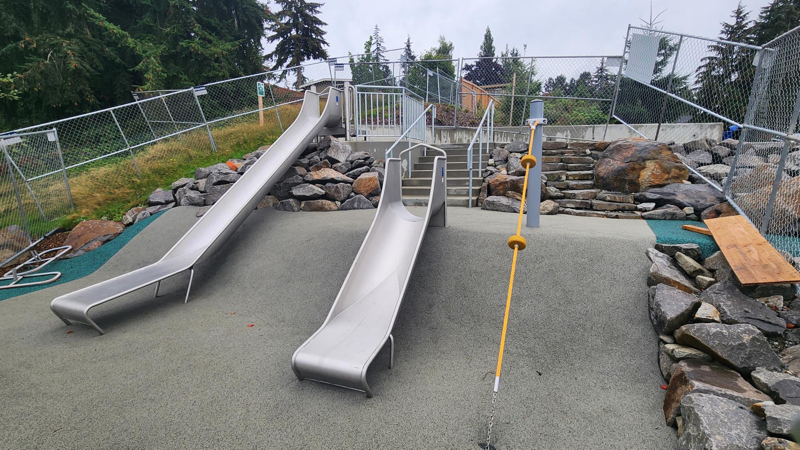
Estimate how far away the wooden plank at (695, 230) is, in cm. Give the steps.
Edges: (681, 225), (710, 232)
True size ≈ 33.2 cm
Apparent size = √((710 - 681)² + (232 - 225)²) = 30 px
Focal length ≈ 380 px
Depth = focal length × true size / apparent size = 380 × 33.2 / 30 = 420.5 cm
